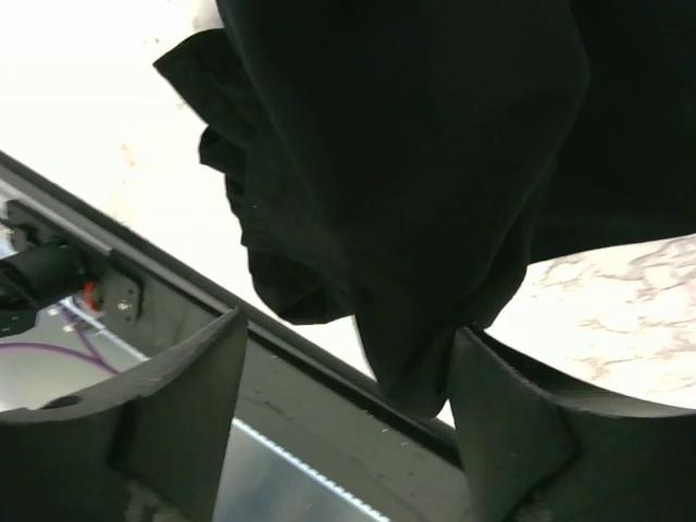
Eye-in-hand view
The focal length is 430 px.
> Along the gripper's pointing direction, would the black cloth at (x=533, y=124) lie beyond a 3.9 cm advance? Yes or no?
yes
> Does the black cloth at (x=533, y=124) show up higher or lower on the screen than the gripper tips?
higher
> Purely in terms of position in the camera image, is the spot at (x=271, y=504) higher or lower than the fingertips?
lower
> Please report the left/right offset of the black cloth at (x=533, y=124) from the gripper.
right 2.9 in
